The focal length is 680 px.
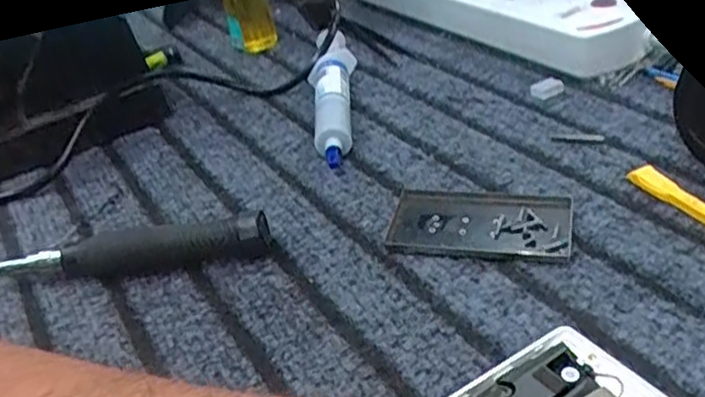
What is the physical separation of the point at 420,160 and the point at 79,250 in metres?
0.18

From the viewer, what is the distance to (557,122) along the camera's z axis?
0.37 m

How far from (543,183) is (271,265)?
0.14 metres

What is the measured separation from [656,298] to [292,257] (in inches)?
6.05

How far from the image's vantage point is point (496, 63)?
1.450 feet

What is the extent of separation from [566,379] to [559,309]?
0.05 meters

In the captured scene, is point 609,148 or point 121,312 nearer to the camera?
point 121,312

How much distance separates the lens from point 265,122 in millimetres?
429

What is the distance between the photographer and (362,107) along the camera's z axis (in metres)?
0.42

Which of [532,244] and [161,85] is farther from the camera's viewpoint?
[161,85]

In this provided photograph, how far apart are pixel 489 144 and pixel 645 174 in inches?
3.34

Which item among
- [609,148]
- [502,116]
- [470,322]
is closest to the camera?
[470,322]

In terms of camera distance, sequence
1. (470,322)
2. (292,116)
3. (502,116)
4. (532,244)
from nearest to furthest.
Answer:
(470,322) < (532,244) < (502,116) < (292,116)

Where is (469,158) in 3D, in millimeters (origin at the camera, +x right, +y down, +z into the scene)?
(62, -21, 358)

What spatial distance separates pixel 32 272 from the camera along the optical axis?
0.32 metres

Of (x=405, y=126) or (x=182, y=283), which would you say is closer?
(x=182, y=283)

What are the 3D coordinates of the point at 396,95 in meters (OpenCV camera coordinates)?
(0.028, -0.066, 0.432)

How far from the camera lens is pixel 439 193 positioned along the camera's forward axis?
0.33 meters

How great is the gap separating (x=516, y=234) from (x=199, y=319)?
0.14 meters

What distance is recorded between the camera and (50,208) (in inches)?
15.33

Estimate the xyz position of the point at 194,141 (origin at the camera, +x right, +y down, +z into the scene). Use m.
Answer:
(-0.099, -0.035, 0.421)

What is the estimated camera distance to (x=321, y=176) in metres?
0.37

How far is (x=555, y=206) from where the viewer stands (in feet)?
1.02
